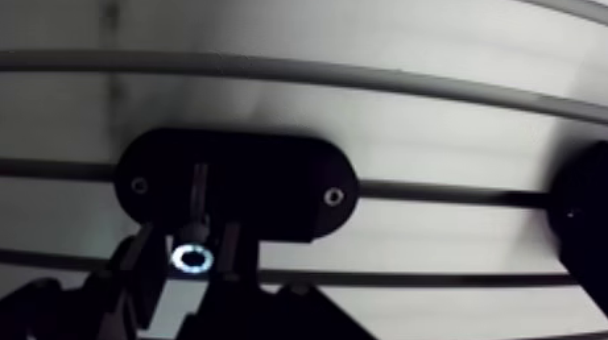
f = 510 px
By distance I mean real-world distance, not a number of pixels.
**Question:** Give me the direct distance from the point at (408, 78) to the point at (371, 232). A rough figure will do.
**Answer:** About 75 millimeters, straight-line.

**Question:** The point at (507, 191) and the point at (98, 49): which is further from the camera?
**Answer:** That would be the point at (507, 191).

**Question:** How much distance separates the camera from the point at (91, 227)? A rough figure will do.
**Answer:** Depth: 222 millimeters.

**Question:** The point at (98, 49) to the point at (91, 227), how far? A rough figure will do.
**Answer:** They're about 84 millimeters apart.

